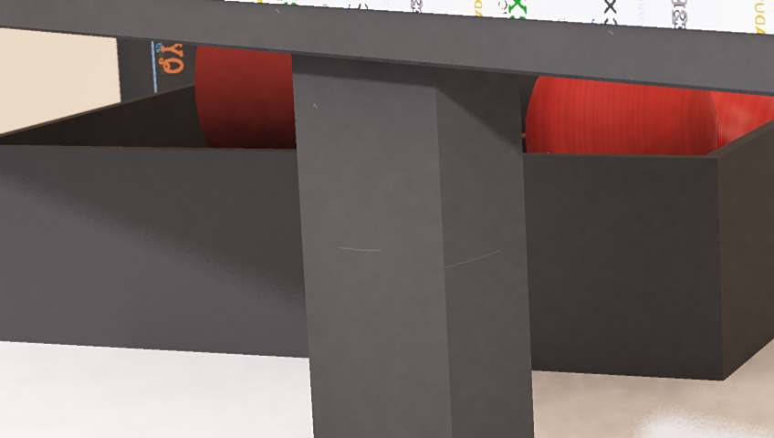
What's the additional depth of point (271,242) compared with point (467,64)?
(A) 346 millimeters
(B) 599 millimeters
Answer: A
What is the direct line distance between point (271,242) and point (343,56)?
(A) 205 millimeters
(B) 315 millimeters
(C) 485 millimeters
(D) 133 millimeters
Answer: B
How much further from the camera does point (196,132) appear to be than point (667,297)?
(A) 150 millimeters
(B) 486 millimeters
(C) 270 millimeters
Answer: C
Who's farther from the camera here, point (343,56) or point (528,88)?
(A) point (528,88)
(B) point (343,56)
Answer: A
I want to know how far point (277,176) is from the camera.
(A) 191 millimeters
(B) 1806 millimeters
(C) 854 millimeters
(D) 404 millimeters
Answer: C
